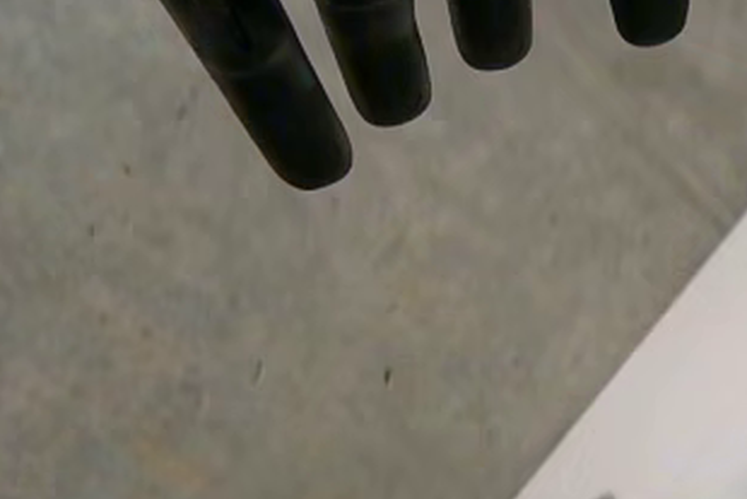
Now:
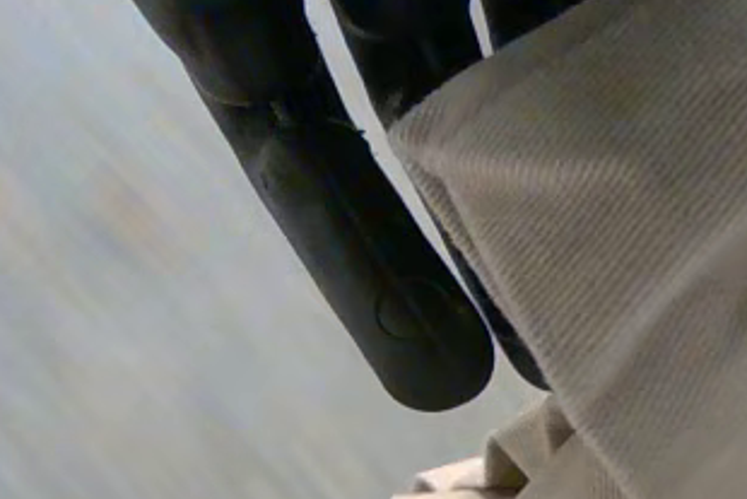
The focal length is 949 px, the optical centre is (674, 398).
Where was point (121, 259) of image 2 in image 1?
out of view
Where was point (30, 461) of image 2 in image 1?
out of view
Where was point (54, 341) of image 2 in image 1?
out of view
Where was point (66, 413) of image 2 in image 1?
out of view
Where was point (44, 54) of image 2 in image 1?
out of view
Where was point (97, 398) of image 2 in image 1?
out of view
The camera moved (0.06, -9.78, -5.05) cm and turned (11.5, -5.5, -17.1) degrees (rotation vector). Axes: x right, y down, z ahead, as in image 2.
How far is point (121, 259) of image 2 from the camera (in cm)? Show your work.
Same point in image 1: out of view, so can't triangulate
Depth by eye: about 52.1 cm
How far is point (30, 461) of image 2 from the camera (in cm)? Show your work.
Same point in image 1: out of view, so can't triangulate
Depth by eye: about 50.6 cm
